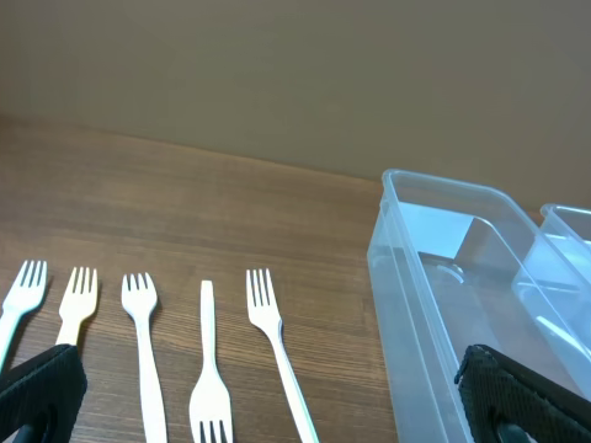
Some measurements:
From where the picture was taken, pixel (474, 337) is about 37.0 cm away.
From where the picture was taken, pixel (241, 203) is about 49.8 cm away.
Pixel (294, 321) and pixel (256, 267) are 7.6 cm apart.
